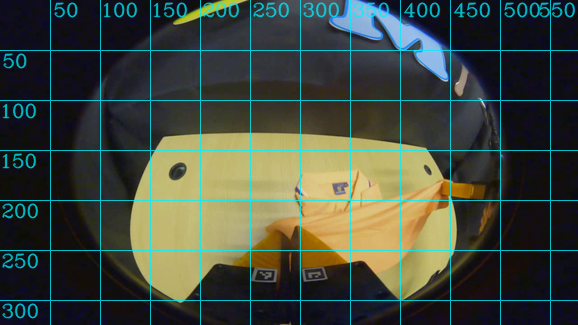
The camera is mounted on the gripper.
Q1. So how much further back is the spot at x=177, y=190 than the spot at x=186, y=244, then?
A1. about 8.9 centimetres

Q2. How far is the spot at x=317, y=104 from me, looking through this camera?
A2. about 35.7 centimetres

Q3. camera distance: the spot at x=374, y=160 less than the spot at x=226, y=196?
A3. nope

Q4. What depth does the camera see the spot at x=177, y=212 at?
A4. about 30.5 centimetres

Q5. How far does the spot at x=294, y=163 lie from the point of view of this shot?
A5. about 45.0 centimetres

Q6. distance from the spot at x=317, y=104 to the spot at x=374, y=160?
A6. about 32.2 centimetres

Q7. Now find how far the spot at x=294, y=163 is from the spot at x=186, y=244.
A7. about 42.7 centimetres

